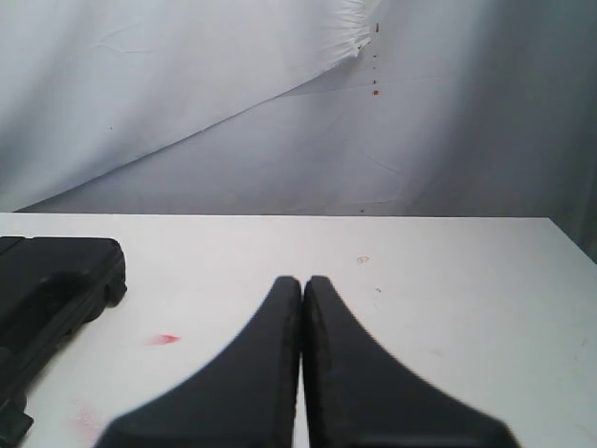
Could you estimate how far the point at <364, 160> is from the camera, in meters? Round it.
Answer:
0.99 m.
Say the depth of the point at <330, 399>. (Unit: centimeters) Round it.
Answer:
7 cm.
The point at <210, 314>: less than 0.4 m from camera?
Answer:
Nope.
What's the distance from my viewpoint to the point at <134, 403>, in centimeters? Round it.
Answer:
39 cm.
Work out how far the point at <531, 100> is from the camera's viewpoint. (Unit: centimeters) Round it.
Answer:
91 cm.
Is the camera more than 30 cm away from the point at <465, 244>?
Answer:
Yep.
